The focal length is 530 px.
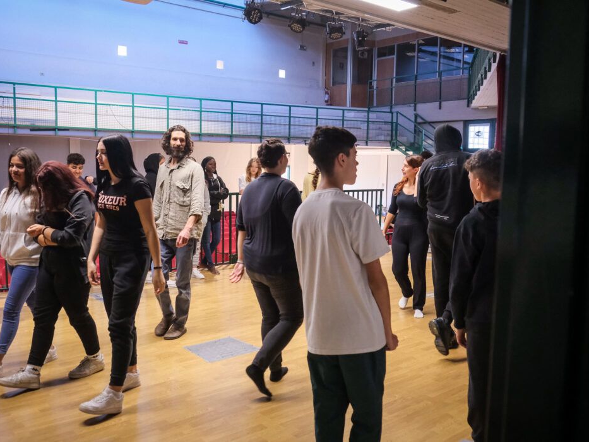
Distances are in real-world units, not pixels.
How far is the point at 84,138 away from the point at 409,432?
16.9m

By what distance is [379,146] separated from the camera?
21019 mm

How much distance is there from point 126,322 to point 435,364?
2.52 m

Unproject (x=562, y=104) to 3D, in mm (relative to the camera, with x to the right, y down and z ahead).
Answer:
(273, -119, 545)

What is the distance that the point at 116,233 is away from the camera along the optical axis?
3.39 metres

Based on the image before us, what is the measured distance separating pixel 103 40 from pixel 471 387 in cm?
1864

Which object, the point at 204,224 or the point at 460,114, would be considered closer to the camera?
the point at 204,224

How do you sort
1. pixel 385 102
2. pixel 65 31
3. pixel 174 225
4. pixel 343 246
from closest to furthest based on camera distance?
pixel 343 246 → pixel 174 225 → pixel 65 31 → pixel 385 102

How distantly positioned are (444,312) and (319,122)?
716 inches

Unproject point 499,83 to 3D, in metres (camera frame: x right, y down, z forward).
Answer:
(3.79, -2.55, 9.84)

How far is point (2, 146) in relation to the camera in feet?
54.3

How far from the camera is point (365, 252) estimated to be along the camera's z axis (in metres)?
2.19

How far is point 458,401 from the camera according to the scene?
367 centimetres

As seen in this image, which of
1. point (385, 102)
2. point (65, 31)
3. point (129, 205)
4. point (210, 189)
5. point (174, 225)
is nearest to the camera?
point (129, 205)

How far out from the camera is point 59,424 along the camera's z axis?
127 inches

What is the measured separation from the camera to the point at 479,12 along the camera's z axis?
547cm

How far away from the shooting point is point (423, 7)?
5291mm

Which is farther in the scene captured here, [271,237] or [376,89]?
[376,89]

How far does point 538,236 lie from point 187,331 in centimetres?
488

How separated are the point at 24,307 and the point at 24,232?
2465 mm

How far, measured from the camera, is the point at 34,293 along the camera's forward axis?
398 centimetres

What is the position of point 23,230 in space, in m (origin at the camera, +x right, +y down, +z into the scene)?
(-1.96, 0.07, 3.79)

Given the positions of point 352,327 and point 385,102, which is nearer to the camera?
point 352,327
